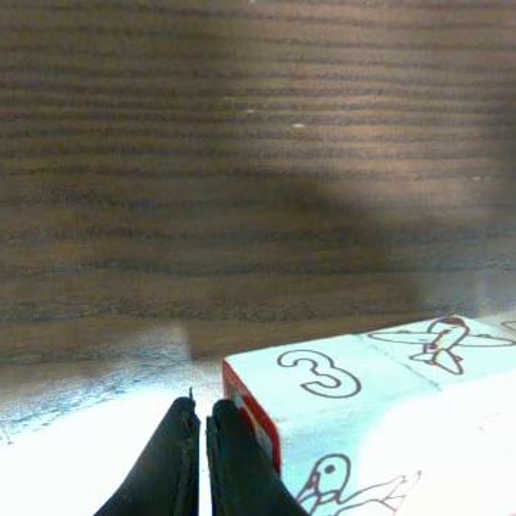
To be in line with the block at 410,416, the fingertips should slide 3.7 cm right.
